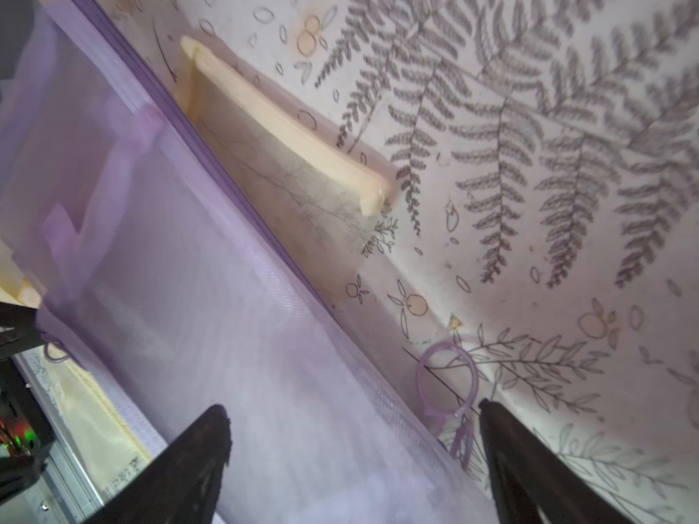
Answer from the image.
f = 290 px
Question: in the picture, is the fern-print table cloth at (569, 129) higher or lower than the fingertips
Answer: Higher.

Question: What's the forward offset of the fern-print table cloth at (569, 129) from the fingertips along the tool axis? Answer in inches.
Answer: ~1.3 in.

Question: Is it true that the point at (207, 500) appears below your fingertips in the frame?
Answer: Yes.

